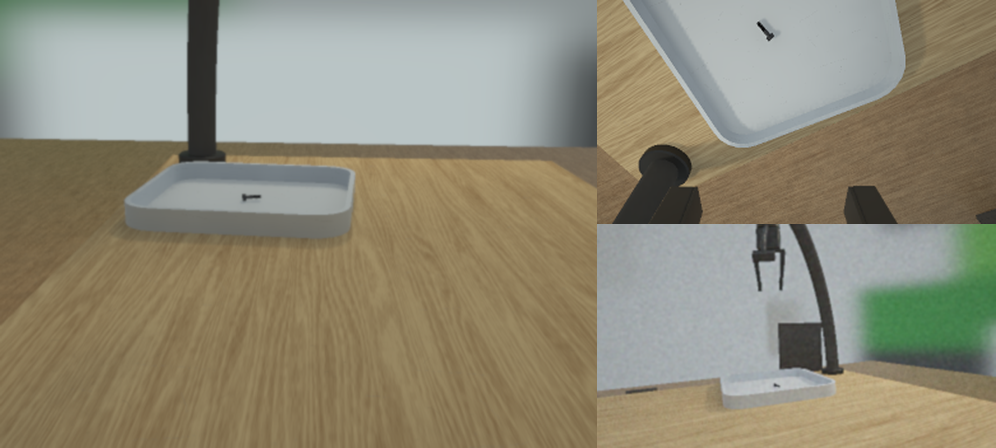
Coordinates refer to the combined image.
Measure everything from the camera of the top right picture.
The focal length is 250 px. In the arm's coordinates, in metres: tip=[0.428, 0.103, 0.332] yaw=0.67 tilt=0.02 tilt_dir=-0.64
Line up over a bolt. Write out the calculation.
Bolt: at (765, 32)
Where the gripper would land: (771, 36)
Error right in the picture ≈ -0.007 m
Error up in the picture ≈ 0.006 m
Picture right, in the arm's axes = (cos(yaw), sin(yaw)) = (cos(0.67), sin(0.67)) = (0.784, 0.621)
Picture up, in the arm's axes = (-sin(yaw), cos(yaw)) = (-0.621, 0.784)
Move = error right · picture right + error up · picture up = -0.007 · (0.784, 0.621) + 0.006 · (-0.621, 0.784) = (-0.009, 0.000) m
New position = tip + move = (0.428, 0.103) + (-0.009, 0.000) = (0.419, 0.103) m
Length of the move = √((-0.009)² + 0.000²) = 0.009 m
Lined up already (within 0.02 m)? 0.009 < 0.02, so yes
